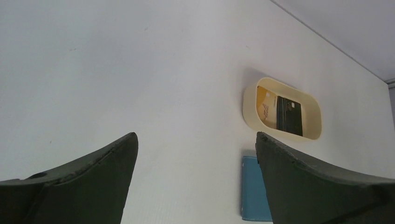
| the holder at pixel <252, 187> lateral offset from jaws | right by 95 millimetres |
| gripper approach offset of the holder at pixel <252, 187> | 39 millimetres |
